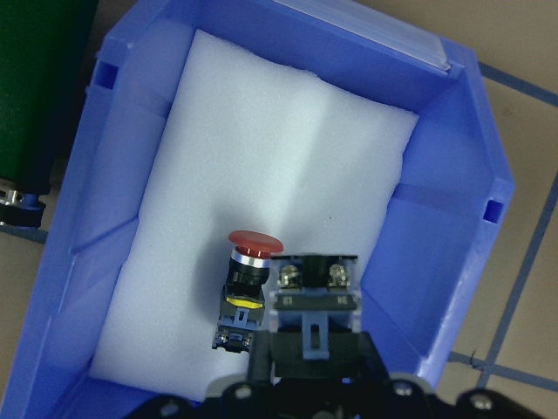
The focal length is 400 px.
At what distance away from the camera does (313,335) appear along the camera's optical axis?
0.136 metres

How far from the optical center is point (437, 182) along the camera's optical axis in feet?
0.857

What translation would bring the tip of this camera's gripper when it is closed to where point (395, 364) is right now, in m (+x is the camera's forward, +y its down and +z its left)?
(0.080, 0.034, -0.055)

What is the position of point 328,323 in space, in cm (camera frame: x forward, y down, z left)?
(14.0, 4.0, -1.5)

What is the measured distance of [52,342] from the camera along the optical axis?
20.3cm

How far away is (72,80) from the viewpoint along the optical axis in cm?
25.0

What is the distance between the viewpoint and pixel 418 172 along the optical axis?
28.8 centimetres

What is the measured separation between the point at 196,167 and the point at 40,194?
0.102 m

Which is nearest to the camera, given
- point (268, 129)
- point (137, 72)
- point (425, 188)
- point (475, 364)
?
point (137, 72)

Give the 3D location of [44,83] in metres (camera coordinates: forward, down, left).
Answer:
(0.232, -0.071, 0.138)

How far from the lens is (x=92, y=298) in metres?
0.248

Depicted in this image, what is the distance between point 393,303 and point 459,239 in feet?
0.226

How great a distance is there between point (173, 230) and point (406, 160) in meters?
0.186

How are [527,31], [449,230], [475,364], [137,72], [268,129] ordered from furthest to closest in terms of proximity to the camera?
1. [475,364]
2. [527,31]
3. [268,129]
4. [449,230]
5. [137,72]

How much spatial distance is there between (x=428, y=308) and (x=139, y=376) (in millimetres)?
222

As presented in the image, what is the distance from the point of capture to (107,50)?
17.9 centimetres

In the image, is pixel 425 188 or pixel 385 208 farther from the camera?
pixel 385 208

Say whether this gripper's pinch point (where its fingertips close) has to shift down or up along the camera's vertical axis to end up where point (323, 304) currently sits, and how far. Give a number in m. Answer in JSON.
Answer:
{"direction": "up", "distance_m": 0.026}

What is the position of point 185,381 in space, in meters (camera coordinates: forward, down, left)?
(0.315, 0.137, 0.077)

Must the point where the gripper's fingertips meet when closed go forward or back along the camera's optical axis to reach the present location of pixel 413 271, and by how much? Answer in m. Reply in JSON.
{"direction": "forward", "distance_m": 0.096}

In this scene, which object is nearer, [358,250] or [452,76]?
[452,76]

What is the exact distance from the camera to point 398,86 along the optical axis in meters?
0.293

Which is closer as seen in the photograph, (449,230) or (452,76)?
(449,230)

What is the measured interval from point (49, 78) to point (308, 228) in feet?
0.647

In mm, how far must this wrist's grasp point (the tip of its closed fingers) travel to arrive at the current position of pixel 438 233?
125

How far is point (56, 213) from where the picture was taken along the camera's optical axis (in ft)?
0.608

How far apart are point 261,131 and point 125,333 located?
0.605 ft
